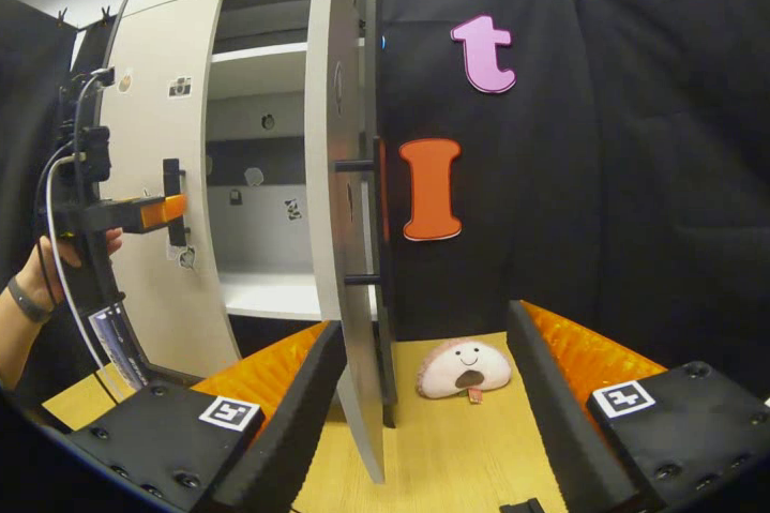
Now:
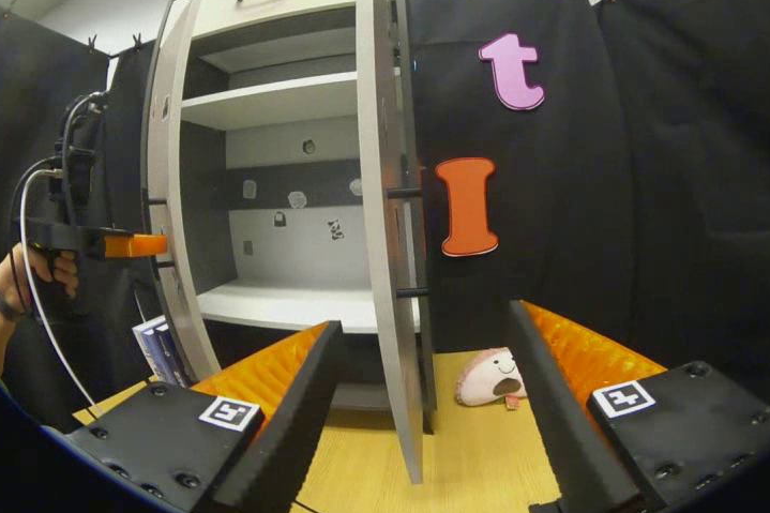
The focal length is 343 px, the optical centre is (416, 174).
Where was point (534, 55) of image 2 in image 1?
[508, 38]
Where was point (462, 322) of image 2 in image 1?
[422, 310]
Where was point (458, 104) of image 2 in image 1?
[426, 83]
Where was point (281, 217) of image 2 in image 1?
[236, 195]
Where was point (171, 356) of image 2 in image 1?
[125, 341]
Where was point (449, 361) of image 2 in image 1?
[408, 351]
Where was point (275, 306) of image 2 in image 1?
[228, 290]
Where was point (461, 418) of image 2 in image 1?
[422, 411]
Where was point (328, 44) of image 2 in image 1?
[295, 17]
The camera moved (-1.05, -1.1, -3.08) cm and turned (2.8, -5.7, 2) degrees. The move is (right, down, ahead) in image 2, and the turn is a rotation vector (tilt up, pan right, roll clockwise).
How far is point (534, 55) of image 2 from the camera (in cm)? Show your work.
Same point in image 1: (508, 38)
Lens distortion: too large to triangulate
Depth by eye ≈ 97.1 cm
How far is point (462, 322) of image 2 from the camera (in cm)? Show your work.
Same point in image 1: (422, 310)
Lens distortion: too large to triangulate
Depth by eye ≈ 91.6 cm
